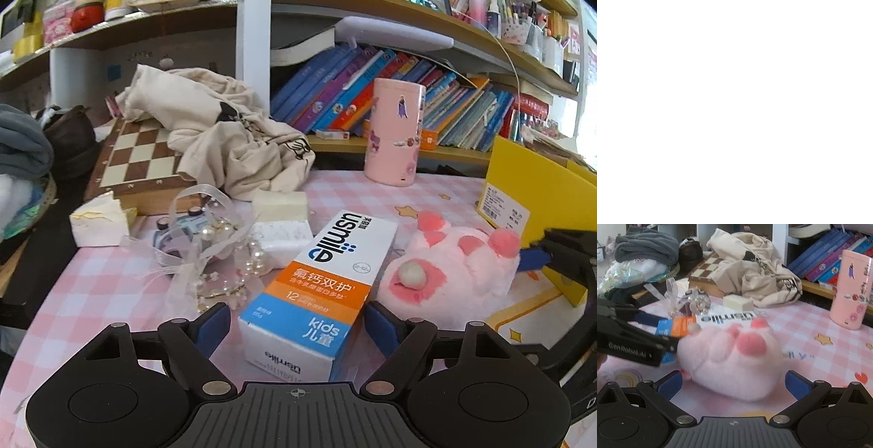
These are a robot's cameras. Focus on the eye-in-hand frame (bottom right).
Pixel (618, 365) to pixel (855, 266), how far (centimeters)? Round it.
Straight line: 45 centimeters.
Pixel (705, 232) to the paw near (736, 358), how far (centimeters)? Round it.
Straight line: 73 centimeters.
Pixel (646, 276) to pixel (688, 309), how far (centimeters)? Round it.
Straight line: 25 centimeters.
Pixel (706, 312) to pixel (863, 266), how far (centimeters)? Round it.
Straight line: 32 centimeters.
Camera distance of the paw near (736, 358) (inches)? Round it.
It's 5 inches away.
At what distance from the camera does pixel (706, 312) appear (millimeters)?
It's roughly 280 millimeters from the lens.
